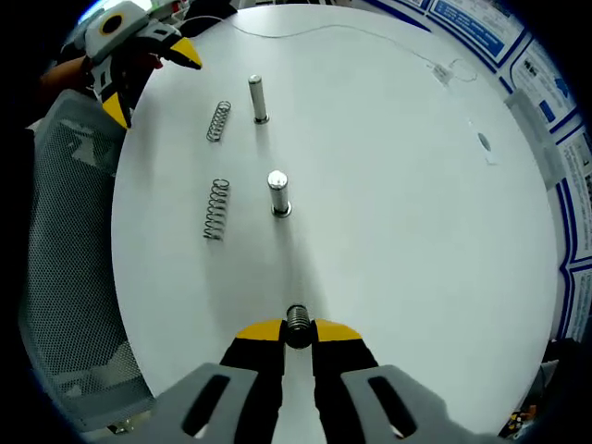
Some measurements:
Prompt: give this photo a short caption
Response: metal parts on a white tabletop

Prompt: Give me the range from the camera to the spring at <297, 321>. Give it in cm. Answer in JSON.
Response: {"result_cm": 11.5}

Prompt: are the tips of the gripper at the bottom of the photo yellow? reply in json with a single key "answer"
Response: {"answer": "yes"}

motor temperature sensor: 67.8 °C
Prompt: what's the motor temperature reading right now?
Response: 67.8 °c

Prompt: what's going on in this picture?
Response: a gripper holds a small dark ridged piece over a white table with coil springs and metal pins on it, while another gripper shows at the top left.

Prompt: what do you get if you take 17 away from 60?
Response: 43

